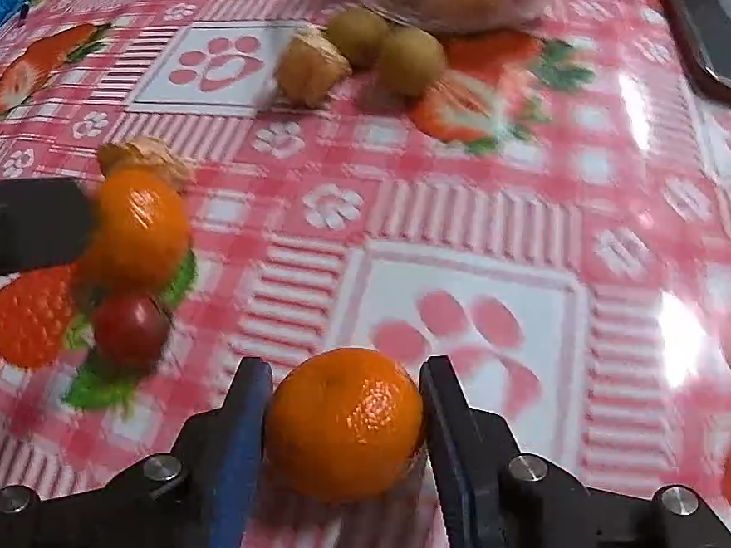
The small red fruit at column 130, row 325: which way does the small orange at column 346, row 415 have to move to get there, right or left? Left
Which way in the image, up or down, should the robot move the brownish fruit at column 411, row 62 to put it at the small orange at column 346, row 415? Down
Compared with 1 centimetre, is the brownish fruit at column 411, row 62 wider? (yes/no) Yes
To get to the brownish fruit at column 411, row 62 in this view, which way must the small red fruit at column 130, row 325 slide, left or right? Right
